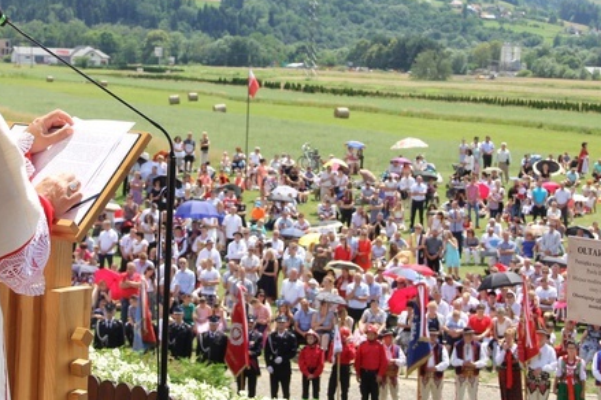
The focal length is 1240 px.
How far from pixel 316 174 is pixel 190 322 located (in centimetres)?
2198

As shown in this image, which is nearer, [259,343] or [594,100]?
[259,343]

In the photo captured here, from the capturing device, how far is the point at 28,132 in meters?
4.65

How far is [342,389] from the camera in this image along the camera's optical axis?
50.7ft

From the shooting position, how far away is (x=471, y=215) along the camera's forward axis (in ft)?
102

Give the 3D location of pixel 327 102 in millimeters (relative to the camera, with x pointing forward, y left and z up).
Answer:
(74007, -1632, 5834)

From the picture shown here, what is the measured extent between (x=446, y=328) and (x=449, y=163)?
101 ft

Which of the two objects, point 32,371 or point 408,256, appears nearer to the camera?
point 32,371

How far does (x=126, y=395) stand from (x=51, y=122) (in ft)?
12.2

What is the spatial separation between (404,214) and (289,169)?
5598 millimetres

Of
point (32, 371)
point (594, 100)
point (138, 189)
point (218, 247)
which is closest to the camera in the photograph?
point (32, 371)

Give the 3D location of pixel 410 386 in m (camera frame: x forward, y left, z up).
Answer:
(17.66, -1.54, -2.62)

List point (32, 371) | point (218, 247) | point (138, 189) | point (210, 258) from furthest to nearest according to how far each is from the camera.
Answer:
point (138, 189)
point (218, 247)
point (210, 258)
point (32, 371)

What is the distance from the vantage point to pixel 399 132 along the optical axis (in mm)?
57417

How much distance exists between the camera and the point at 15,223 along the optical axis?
3.83 meters

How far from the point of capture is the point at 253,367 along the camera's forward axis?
51.8 ft

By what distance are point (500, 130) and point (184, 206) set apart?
117 feet

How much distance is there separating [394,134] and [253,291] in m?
37.1

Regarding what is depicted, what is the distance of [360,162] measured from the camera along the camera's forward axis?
4162 centimetres

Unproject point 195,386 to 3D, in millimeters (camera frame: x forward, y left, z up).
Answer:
(8621, 729, -1291)

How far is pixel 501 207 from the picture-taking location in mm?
30756

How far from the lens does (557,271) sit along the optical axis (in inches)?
806

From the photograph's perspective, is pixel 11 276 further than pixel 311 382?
No
